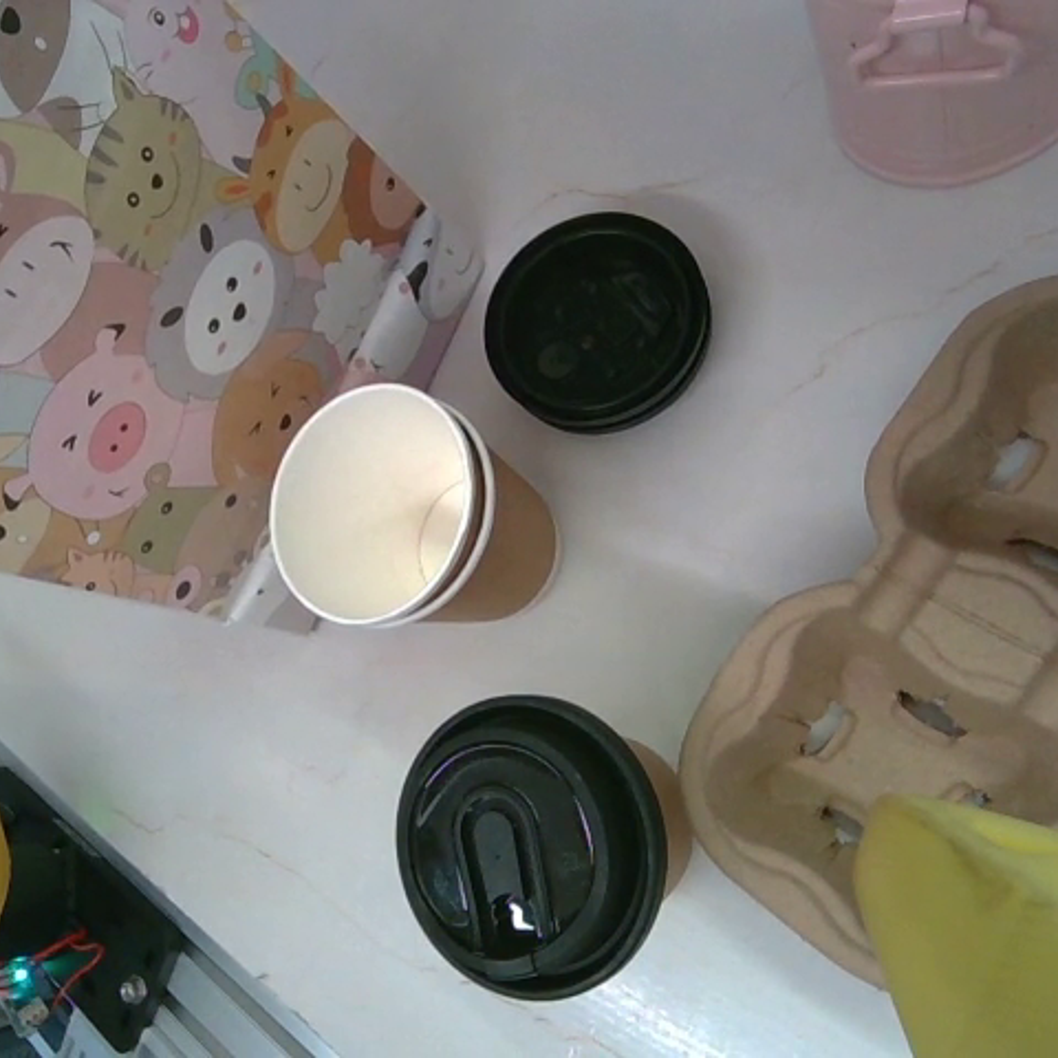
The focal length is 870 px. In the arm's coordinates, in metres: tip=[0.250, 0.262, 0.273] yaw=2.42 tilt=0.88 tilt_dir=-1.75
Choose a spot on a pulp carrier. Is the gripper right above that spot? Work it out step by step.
Pulp carrier: at (909, 574)
Going straight down, the gripper lands at: (805, 782)
Offset right in the image ~ 0.041 m
Offset up in the image ~ 0.063 m
Image right, in the arm's axes = (cos(yaw), sin(yaw)) = (cos(2.42), sin(2.42)) = (-0.751, 0.661)
Image up, in the arm's axes = (-sin(yaw), cos(yaw)) = (-0.661, -0.751)
Move = offset right * image right + offset up * image up = 0.041 * (-0.751, 0.661) + 0.063 * (-0.661, -0.751) = (-0.072, -0.020) m
New position = tip + move = (0.250, 0.262) + (-0.072, -0.020) = (0.178, 0.242) m
Distance to move = sqrt((-0.072)**2 + (-0.020)**2) = 0.075 m
Lined up (within 0.02 m)? 0.075 >= 0.02, so no
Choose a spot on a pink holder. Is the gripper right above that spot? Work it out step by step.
Pink holder: at (975, 91)
Going straight down, the gripper lands at: (805, 782)
Offset right in the image ~ 0.077 m
Offset up in the image ~ 0.212 m
Image right, in the arm's axes = (cos(yaw), sin(yaw)) = (cos(2.42), sin(2.42)) = (-0.751, 0.661)
Image up, in the arm's axes = (-sin(yaw), cos(yaw)) = (-0.661, -0.751)
Move = offset right * image right + offset up * image up = 0.077 * (-0.751, 0.661) + 0.212 * (-0.661, -0.751) = (-0.198, -0.108) m
New position = tip + move = (0.250, 0.262) + (-0.198, -0.108) = (0.052, 0.154) m
Distance to move = sqrt((-0.198)**2 + (-0.108)**2) = 0.226 m
Lined up (within 0.02 m)? 0.226 >= 0.02, so no
